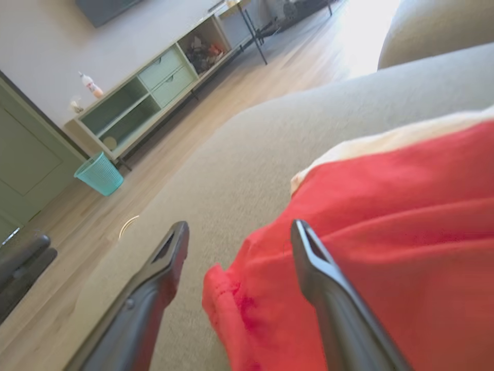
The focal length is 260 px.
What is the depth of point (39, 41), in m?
1.86
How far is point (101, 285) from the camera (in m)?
0.33
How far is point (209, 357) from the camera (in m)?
0.17
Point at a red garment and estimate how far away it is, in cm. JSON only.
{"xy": [420, 231], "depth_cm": 8.7}
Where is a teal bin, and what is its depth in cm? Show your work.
Pixel: (100, 174)
Endpoints: (89, 185), (113, 164)
Apparent size = √((113 - 89)² + (185 - 164)²) = 32 px
Physical size ≈ 22.2 cm
Distance from the camera = focal length · physical size / apparent size = 260 · 22.2 / 32 = 180.4 cm
